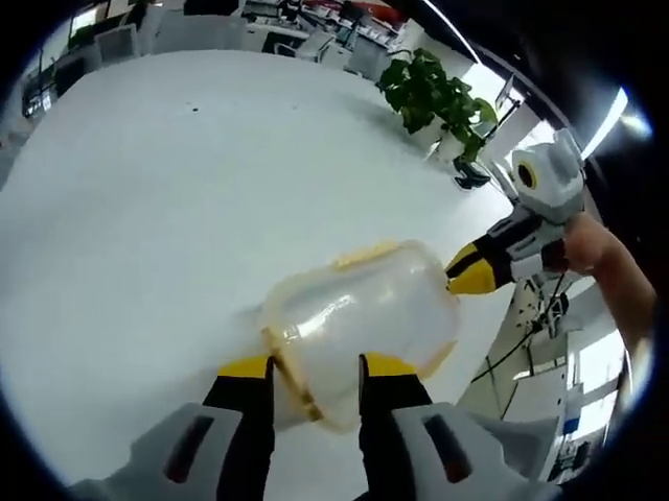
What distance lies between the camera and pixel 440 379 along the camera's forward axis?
0.765 feet

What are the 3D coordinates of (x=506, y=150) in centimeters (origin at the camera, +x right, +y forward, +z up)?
(345.2, 290.2, 198.0)

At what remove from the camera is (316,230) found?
10.14 inches

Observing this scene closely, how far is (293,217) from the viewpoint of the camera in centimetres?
25.2

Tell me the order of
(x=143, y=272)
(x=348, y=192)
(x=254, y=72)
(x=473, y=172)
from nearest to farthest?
(x=143, y=272)
(x=348, y=192)
(x=254, y=72)
(x=473, y=172)

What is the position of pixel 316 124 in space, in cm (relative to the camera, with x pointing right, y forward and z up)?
(-2.4, 38.4, 25.2)

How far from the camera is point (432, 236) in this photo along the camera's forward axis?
1.208ft

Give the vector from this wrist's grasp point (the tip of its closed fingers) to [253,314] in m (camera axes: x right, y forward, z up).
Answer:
(-0.063, 0.058, -0.004)

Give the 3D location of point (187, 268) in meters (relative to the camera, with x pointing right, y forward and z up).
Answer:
(-0.128, 0.172, -0.014)

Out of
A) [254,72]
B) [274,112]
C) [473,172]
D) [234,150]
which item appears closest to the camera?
[234,150]

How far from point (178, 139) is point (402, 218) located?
0.371 meters

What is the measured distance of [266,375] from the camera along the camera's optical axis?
0.085m

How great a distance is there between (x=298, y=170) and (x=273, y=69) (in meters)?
0.516

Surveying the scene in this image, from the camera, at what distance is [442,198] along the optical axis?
47.3cm

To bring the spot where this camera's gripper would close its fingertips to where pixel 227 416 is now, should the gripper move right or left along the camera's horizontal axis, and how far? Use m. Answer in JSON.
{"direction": "left", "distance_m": 0.030}

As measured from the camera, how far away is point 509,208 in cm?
101.6

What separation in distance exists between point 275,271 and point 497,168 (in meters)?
3.457

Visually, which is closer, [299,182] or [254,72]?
[299,182]

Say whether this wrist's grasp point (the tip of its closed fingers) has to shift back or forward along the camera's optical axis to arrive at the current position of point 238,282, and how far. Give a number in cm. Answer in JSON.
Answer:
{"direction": "forward", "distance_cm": 6.6}

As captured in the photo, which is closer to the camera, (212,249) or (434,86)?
(212,249)

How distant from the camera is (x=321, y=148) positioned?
346mm

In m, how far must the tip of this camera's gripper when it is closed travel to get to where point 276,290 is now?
0.088

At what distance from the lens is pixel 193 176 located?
0.217 meters

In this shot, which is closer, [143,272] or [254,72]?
[143,272]

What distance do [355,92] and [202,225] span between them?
0.750 m
